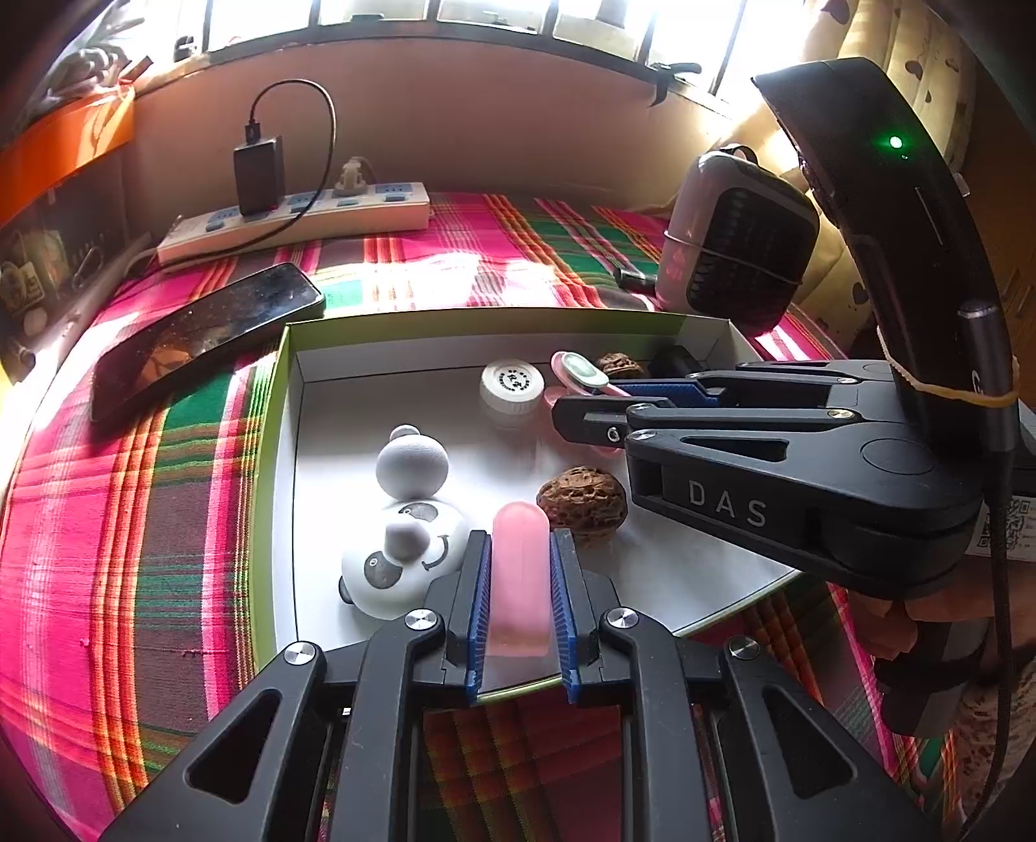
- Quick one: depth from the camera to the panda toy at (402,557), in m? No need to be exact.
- 0.11 meters
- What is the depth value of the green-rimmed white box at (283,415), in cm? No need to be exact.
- 13 centimeters
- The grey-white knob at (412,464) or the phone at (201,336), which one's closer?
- the grey-white knob
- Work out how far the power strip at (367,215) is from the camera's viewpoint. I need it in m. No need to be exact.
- 0.27 meters
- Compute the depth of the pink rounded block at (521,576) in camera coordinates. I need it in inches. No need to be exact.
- 4 inches
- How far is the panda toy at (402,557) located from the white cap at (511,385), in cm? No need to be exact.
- 8 centimeters
